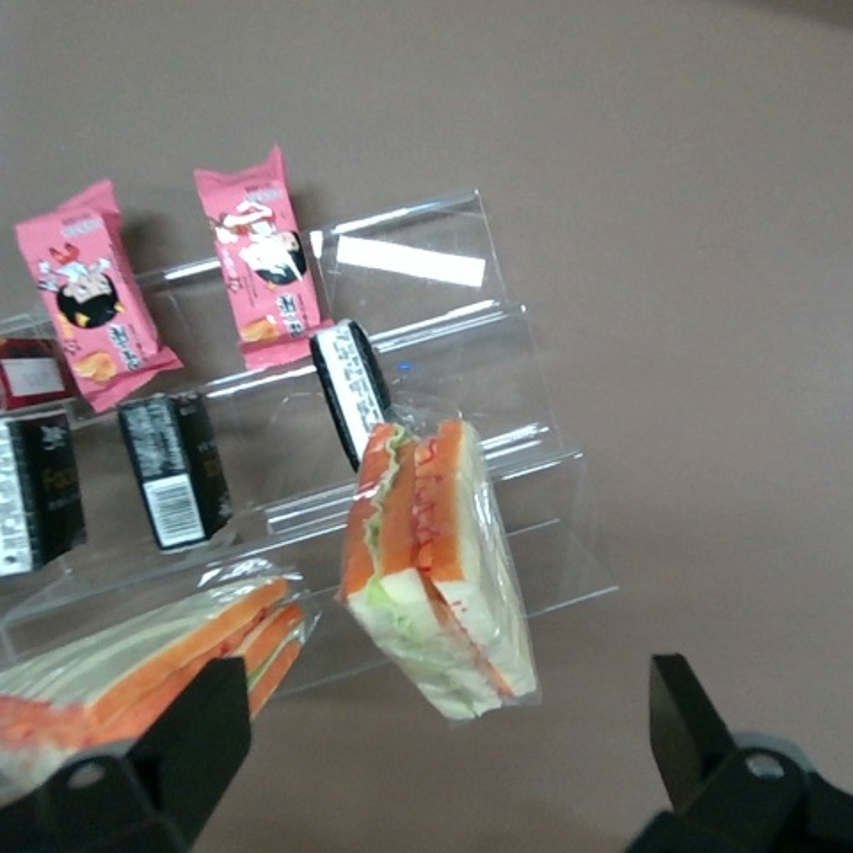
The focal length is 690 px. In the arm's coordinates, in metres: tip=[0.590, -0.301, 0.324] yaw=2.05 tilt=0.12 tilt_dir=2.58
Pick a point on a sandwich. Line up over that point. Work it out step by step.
Sandwich: pixel (436, 558)
Going straight down, the gripper lands at: (447, 574)
Gap right in the image ≈ -0.004 m
Gap up in the image ≈ 0.003 m
Image right, in the arm's axes = (cos(yaw), sin(yaw)) = (cos(2.05), sin(2.05)) = (-0.461, 0.887)
Image up, in the arm's axes = (-sin(yaw), cos(yaw)) = (-0.887, -0.461)
Move = gap right × image right + gap up × image up = -0.004 × (-0.461, 0.887) + 0.003 × (-0.887, -0.461) = (-0.001, -0.005) m
Goal = tip + move = (0.590, -0.301) + (-0.001, -0.005) = (0.589, -0.306) m
Distance to move = √((-0.001)² + (-0.005)²) = 0.005 m
Already lined up (within 0.02 m)? 0.005 < 0.02, so yes
